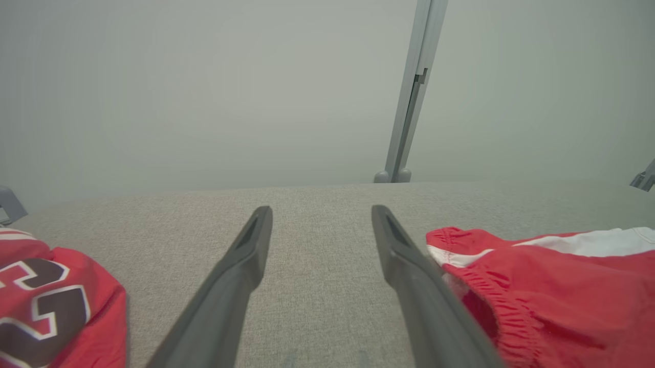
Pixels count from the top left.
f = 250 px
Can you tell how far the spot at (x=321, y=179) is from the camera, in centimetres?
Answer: 69.1
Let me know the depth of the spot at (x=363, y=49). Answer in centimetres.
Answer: 53.2
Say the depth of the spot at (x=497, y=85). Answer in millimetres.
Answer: 624
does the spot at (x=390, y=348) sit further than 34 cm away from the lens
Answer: No
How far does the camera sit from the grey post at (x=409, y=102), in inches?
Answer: 24.5
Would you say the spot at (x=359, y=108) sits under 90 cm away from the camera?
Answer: Yes
